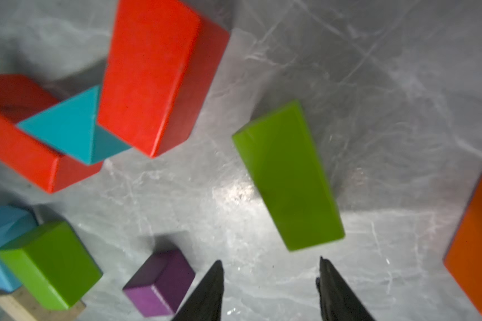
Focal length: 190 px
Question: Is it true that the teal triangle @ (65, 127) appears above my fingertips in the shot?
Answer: yes

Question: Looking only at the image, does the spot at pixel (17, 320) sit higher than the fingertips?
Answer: no

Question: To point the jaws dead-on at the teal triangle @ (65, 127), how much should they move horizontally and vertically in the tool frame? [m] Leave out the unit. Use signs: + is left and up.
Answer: [0.094, 0.063]

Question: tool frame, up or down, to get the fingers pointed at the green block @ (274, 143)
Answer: up

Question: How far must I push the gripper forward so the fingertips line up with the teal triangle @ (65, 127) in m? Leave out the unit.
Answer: 0.023

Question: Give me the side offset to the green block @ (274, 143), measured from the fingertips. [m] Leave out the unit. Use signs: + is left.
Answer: -0.004

